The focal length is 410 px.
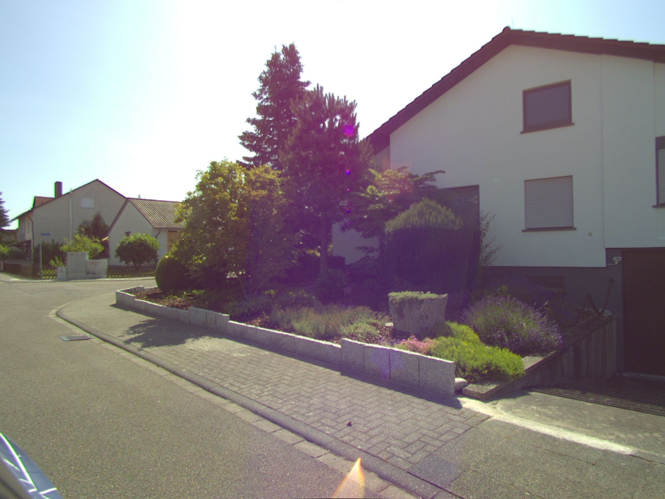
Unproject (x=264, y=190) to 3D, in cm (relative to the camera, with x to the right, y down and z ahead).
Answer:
(-170, -145, 1052)

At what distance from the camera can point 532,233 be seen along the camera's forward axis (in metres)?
11.5

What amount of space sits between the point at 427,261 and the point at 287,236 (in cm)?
376

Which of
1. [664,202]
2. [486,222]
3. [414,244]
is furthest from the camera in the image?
[486,222]

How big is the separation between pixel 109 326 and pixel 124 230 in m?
30.4

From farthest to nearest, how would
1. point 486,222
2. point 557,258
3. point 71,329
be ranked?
1. point 486,222
2. point 557,258
3. point 71,329

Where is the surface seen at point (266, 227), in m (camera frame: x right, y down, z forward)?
(-1.69, -0.56, 10.63)

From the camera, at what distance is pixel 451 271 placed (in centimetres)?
870

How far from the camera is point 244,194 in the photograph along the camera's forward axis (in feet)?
37.3

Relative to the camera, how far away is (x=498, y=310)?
6595 mm

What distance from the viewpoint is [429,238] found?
852cm

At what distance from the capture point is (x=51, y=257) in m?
39.0

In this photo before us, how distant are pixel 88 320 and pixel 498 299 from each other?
30.2 ft

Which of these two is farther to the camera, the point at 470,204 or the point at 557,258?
the point at 470,204

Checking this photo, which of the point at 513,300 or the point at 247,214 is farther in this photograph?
the point at 247,214

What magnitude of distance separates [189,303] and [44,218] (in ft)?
150

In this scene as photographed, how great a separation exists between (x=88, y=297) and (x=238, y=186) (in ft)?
29.5

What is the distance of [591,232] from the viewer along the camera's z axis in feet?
35.1

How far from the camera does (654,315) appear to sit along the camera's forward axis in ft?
33.4

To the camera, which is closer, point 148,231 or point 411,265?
point 411,265

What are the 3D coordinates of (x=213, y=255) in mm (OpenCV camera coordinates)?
(-2749, 132, 9642)

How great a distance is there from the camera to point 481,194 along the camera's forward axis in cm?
1234

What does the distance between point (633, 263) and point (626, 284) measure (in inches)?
21.4
